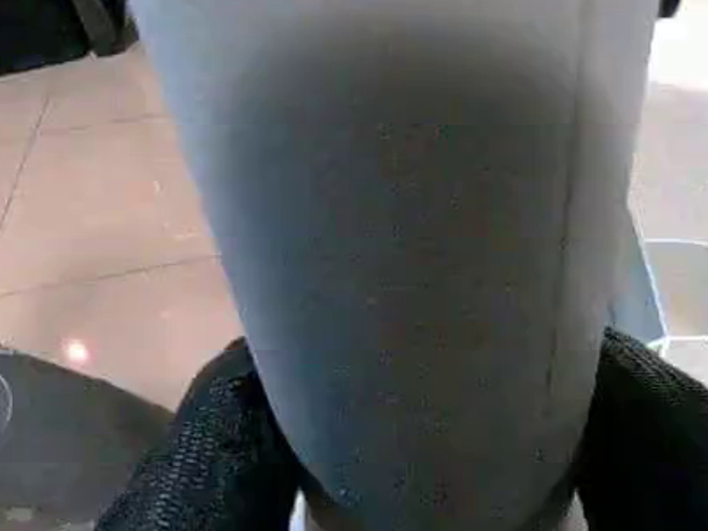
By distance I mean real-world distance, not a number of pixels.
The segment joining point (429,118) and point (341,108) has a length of 0.7 centimeters.
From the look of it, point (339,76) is 5.1 centimeters from the camera.
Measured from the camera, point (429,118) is 5.2 centimeters away.
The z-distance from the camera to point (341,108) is 5.2 centimeters.
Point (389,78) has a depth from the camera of 5.1 centimeters.
